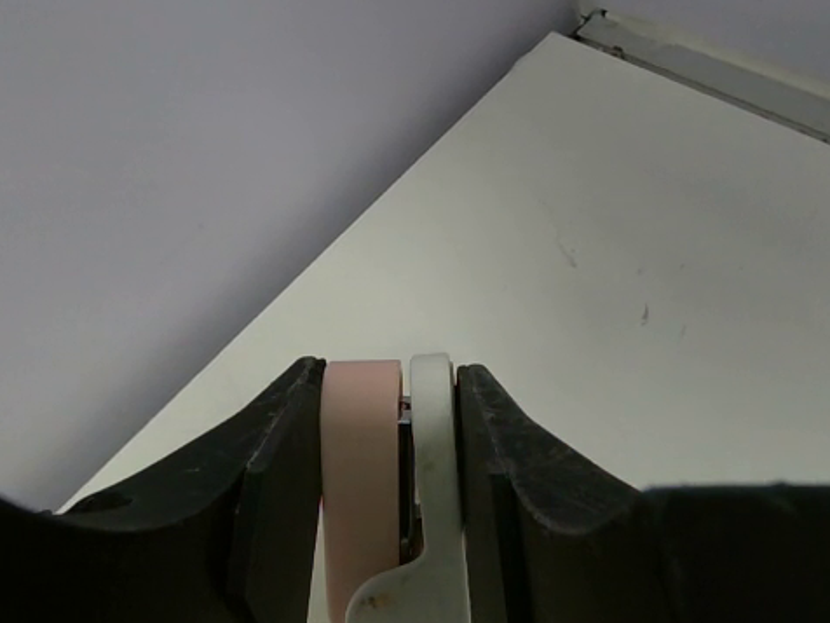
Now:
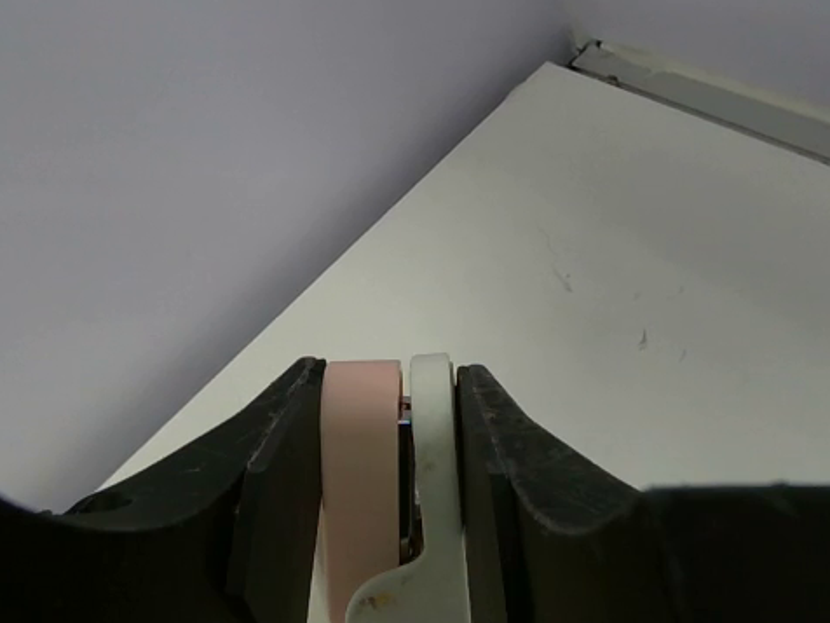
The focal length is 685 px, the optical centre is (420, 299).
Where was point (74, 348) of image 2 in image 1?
[76, 328]
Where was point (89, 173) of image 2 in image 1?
[89, 153]
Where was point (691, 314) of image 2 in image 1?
[695, 296]
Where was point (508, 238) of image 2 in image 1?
[511, 215]
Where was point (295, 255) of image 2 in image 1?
[296, 231]
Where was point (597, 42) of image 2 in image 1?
[602, 11]
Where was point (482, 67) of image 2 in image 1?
[484, 37]
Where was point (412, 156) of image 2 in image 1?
[413, 129]
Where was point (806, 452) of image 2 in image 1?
[806, 435]
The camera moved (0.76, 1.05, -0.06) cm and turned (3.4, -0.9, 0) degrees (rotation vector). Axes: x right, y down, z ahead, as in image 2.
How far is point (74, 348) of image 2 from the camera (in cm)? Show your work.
Match in image 1: (76, 328)
Lens distortion: small
Without the rotation = (76, 328) rotated by (-3.4, 0.9, 0) degrees = (88, 368)
Disparity in y = 368 - 348 = 20 px
Pixels from centre = 368 - 299 = 69 px
Depth = (focal length * move down - pixels from centre * move ahead) / disparity = (685 * 1.05 - 69 * (-0.06)) / 20 = (719.25 - (-4.14)) / 20 = 723.39 / 20 = 36.2 cm
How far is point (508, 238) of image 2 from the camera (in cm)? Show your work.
Match in image 1: (511, 215)
Lens distortion: small
Without the rotation = (511, 215) rotated by (-3.4, 0.9, 0) degrees = (521, 256)
Disparity in y = 256 - 238 = 18 px
Pixels from centre = 256 - 299 = -43 px
Depth = (focal length * move down - pixels from centre * move ahead) / disparity = (685 * 1.05 - (-43) * (-0.06)) / 18 = (719.25 - 2.58) / 18 = 716.67 / 18 = 39.8 cm
